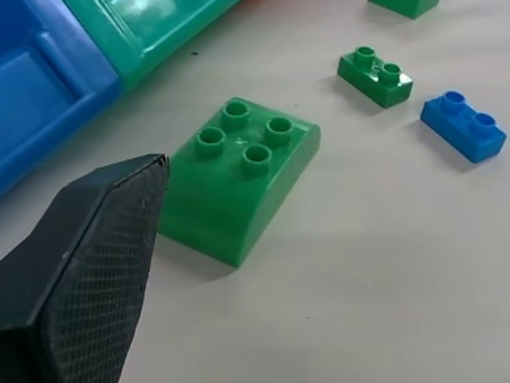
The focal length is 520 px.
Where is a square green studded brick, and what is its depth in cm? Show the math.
Position in the image: (375, 75)
Endpoints: (346, 54), (406, 98)
Span in the image = √((406 - 346)² + (98 - 54)²) = 74 px
Real span ≈ 3.4 cm
Distance = focal length · real span / span in the image = 520 · 3.4 / 74 = 23.9 cm
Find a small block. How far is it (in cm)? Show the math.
Position in the image: (471, 130)
Endpoints: (432, 98), (498, 153)
Span in the image = √((498 - 432)² + (153 - 98)²) = 86 px
Real span ≈ 3.4 cm
Distance = focal length · real span / span in the image = 520 · 3.4 / 86 = 20.6 cm
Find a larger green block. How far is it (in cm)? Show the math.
Position in the image: (237, 170)
Endpoints: (186, 143), (279, 205)
Span in the image = √((279 - 186)² + (205 - 143)²) = 112 px
Real span ≈ 3.4 cm
Distance = focal length · real span / span in the image = 520 · 3.4 / 112 = 15.8 cm
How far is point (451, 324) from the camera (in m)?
0.138
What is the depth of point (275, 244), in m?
0.156
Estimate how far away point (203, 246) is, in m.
0.150
